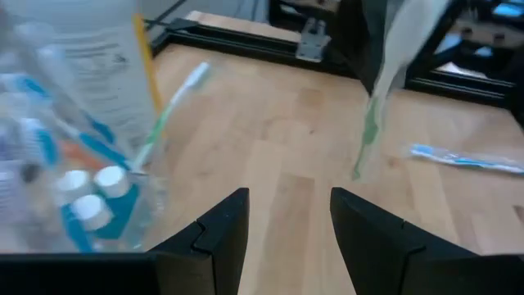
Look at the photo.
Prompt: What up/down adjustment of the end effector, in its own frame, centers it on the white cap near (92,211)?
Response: 6.1 cm down.

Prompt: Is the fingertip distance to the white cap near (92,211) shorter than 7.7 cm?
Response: No.

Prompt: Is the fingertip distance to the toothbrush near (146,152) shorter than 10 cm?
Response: No.

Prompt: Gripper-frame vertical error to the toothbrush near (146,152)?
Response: 4.6 cm down.

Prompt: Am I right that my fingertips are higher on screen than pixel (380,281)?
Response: Yes.

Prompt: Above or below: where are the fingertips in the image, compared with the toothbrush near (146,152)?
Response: Below.

